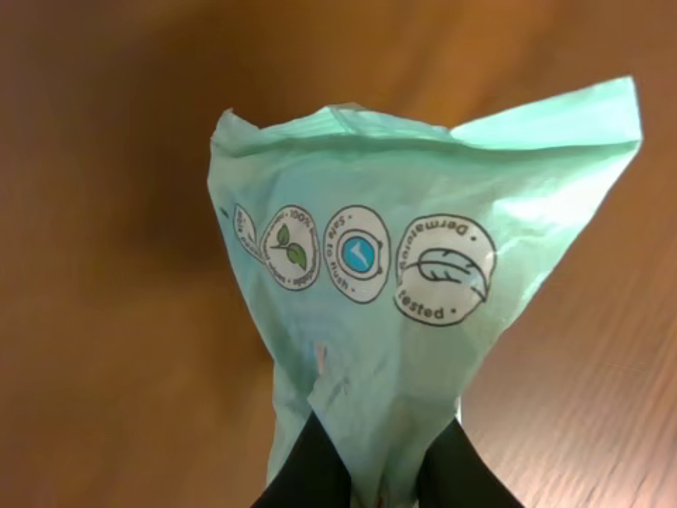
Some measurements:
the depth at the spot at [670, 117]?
7.3 inches
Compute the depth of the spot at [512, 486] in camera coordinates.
7.0 inches
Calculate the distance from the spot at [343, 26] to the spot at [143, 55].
3.3 inches
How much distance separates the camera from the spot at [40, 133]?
7.4 inches
